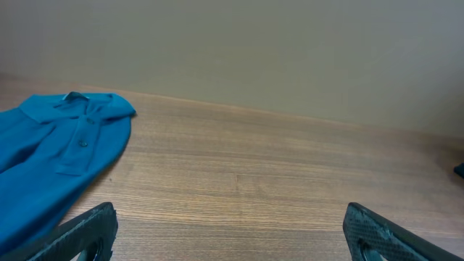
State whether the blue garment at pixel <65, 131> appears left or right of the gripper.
Left
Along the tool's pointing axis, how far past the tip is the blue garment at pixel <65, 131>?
~26 cm
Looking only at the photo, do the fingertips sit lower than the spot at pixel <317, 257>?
No
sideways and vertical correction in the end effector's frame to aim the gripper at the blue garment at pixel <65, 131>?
26 cm to the left and 9 cm down
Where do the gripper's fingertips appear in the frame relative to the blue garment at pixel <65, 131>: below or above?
Below
